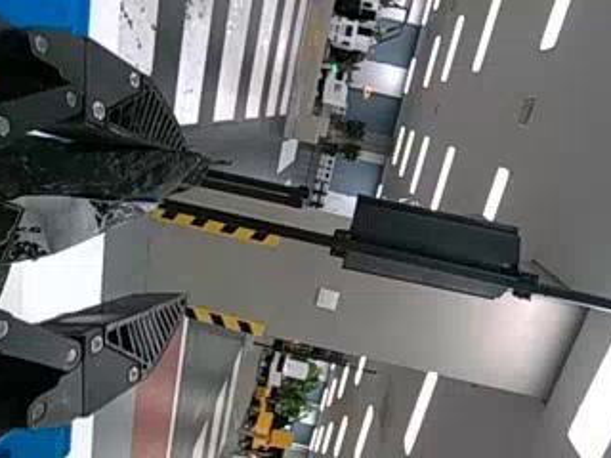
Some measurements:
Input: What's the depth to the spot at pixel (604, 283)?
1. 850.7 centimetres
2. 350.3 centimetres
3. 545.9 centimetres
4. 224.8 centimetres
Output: 4
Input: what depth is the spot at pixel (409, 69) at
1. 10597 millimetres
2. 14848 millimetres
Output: 1
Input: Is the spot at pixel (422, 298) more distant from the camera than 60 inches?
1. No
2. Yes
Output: 2
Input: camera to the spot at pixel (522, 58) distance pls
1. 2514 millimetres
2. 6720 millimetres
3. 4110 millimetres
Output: 3
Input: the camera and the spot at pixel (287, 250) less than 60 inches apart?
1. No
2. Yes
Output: 1
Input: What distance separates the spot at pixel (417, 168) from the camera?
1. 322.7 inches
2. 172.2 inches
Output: 1
